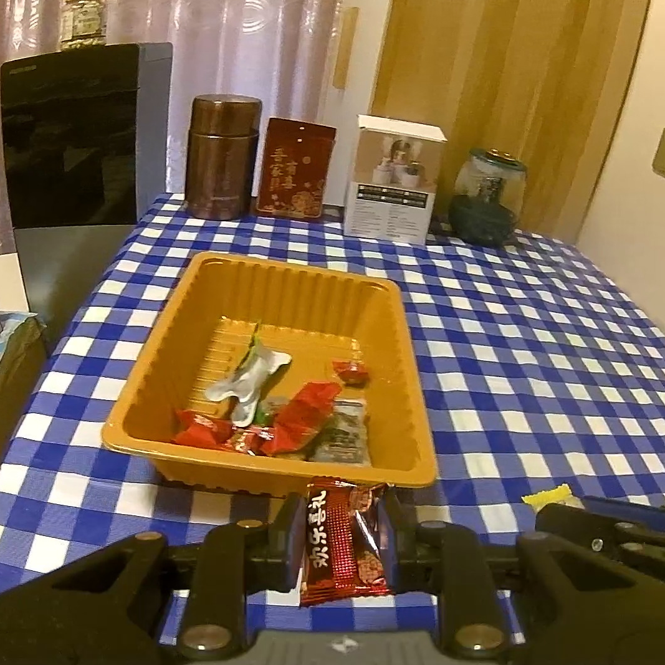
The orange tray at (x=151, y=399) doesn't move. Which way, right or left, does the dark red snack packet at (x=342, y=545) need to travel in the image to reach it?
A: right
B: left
B
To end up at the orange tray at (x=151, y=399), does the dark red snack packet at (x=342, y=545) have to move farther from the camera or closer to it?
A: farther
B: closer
A
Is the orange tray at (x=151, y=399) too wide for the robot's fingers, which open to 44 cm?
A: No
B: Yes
A
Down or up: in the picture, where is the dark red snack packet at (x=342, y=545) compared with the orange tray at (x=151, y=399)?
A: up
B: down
B
